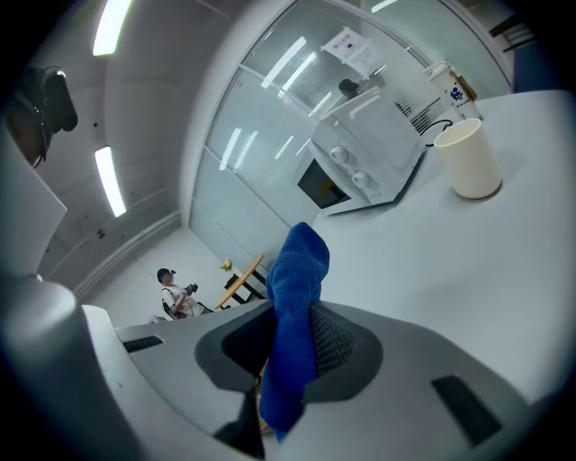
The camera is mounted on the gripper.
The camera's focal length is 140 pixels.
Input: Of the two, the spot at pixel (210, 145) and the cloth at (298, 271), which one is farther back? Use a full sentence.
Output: From the camera's viewpoint, the farther of the spot at pixel (210, 145) and the cloth at (298, 271) is the spot at pixel (210, 145).
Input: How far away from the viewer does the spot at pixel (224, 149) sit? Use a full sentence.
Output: The range from the camera to the spot at pixel (224, 149) is 142 cm.
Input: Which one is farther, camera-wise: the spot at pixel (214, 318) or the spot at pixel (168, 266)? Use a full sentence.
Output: Comparing how far the spot at pixel (214, 318) and the spot at pixel (168, 266) are from the camera, the farther is the spot at pixel (168, 266).
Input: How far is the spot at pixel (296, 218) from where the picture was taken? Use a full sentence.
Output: The spot at pixel (296, 218) is at a depth of 159 cm.
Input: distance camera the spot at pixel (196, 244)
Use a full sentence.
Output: By my estimate, the spot at pixel (196, 244) is 282 cm from the camera.
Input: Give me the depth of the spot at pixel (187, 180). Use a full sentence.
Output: The distance between the lens and the spot at pixel (187, 180) is 197 cm.
